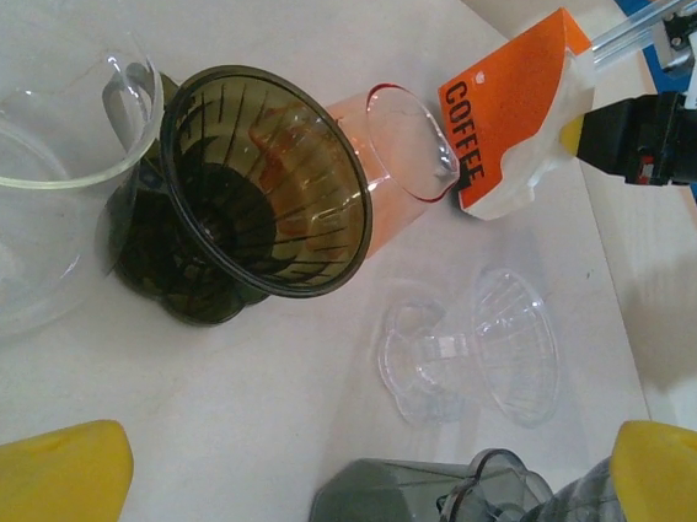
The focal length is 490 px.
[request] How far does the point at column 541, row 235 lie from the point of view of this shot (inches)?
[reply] Around 22.7 in
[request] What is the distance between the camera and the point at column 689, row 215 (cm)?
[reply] Around 68.8 cm
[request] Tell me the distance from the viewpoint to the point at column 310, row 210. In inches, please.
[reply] Around 9.9 in
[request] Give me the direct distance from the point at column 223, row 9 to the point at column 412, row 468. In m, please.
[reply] Around 0.314 m
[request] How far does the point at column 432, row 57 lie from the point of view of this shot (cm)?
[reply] Around 51.9 cm
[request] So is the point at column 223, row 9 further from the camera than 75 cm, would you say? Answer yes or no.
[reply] No
